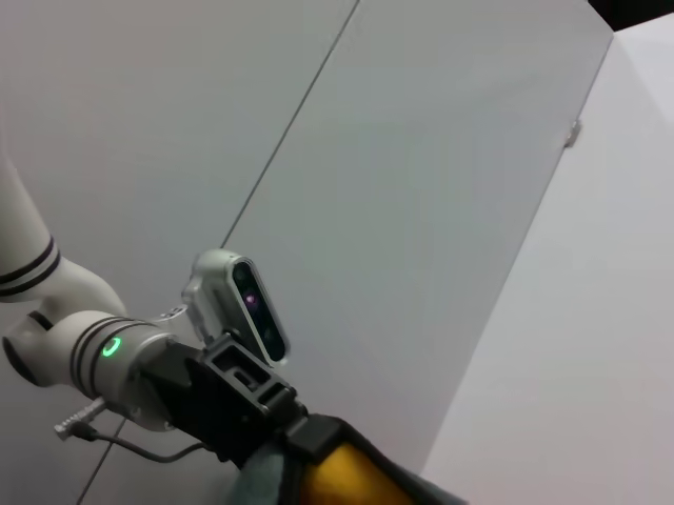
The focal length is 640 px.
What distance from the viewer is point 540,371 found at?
0.804m

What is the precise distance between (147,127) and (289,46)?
0.645 feet

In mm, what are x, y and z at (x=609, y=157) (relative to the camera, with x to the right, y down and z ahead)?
(374, -138, 908)

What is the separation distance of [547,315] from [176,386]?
60.5 centimetres

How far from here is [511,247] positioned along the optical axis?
93.8 centimetres

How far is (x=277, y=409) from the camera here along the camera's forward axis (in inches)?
12.79

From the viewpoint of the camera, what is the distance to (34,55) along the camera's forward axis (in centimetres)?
62.8

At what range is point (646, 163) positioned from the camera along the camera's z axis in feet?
2.794

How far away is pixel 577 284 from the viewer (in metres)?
0.831

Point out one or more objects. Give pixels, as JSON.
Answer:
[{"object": "towel", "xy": [338, 479]}]

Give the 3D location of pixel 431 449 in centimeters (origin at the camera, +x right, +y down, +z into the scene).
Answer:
(11.9, 26.6, 87.3)

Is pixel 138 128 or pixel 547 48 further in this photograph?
pixel 547 48

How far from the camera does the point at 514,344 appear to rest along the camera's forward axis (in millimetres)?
859

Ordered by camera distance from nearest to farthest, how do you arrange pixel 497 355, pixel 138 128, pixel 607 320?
pixel 138 128 < pixel 607 320 < pixel 497 355

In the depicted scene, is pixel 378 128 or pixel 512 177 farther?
pixel 512 177

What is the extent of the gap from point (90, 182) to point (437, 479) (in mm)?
562

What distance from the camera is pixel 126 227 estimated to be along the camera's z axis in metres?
0.672

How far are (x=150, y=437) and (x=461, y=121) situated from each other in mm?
566
